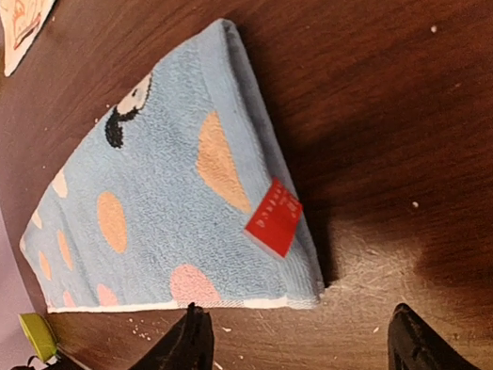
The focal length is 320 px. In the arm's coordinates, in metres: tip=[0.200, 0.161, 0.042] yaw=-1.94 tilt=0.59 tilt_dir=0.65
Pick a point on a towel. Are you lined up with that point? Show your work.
Towel: at (136, 225)
Where the gripper would land: (340, 277)
Error right in the image ~ -0.125 m
Error up in the image ~ 0.003 m
Image right, in the arm's axes = (cos(yaw), sin(yaw)) = (cos(-1.94), sin(-1.94)) = (-0.361, -0.933)
Image up, in the arm's axes = (-sin(yaw), cos(yaw)) = (0.933, -0.361)
Move = error right * image right + error up * image up = -0.125 * (-0.361, -0.933) + 0.003 * (0.933, -0.361) = (0.048, 0.116) m
New position = tip + move = (0.200, 0.161) + (0.048, 0.116) = (0.248, 0.277) m
Distance to move = sqrt(0.048**2 + 0.116**2) = 0.126 m
Lined up (within 0.02 m)? 0.126 >= 0.02, so no
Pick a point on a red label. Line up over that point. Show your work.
Red label: at (273, 224)
Where the gripper would land: (340, 277)
Error right in the image ~ -0.011 m
Error up in the image ~ 0.031 m
Image right, in the arm's axes = (cos(yaw), sin(yaw)) = (cos(-1.94), sin(-1.94)) = (-0.361, -0.933)
Image up, in the arm's axes = (-sin(yaw), cos(yaw)) = (0.933, -0.361)
Move = error right * image right + error up * image up = -0.011 * (-0.361, -0.933) + 0.031 * (0.933, -0.361) = (0.033, -0.001) m
New position = tip + move = (0.200, 0.161) + (0.033, -0.001) = (0.233, 0.160) m
Distance to move = sqrt(0.033**2 + (-0.001)**2) = 0.033 m
Lined up already (within 0.02 m)? 0.033 >= 0.02, so no
